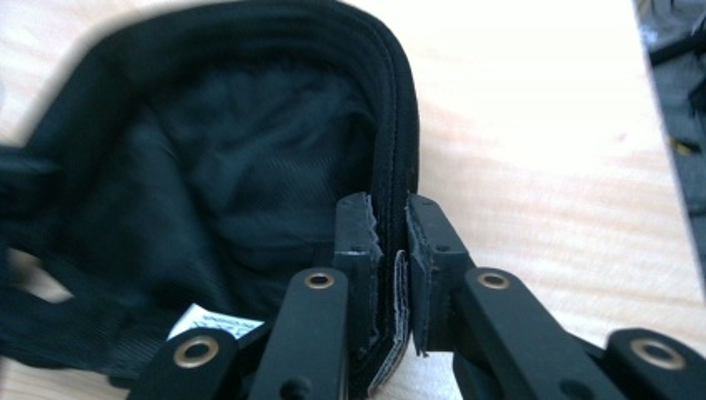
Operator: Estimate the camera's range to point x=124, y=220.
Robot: The camera is separated from point x=124, y=220 by 170 mm.
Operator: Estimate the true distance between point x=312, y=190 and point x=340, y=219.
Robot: Measured point to point, point x=312, y=190 and point x=340, y=219 are 82 mm apart.
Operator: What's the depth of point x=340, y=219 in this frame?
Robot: Seen from the camera, point x=340, y=219 lies at a depth of 93 mm.
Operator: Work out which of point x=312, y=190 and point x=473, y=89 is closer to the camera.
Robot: Of point x=312, y=190 and point x=473, y=89, nearest the camera position is point x=312, y=190.
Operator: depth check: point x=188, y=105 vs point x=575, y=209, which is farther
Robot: Of point x=188, y=105 and point x=575, y=209, the one sitting further away is point x=188, y=105.
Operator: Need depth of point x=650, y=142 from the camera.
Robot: Looking through the camera, point x=650, y=142 is about 202 mm away.
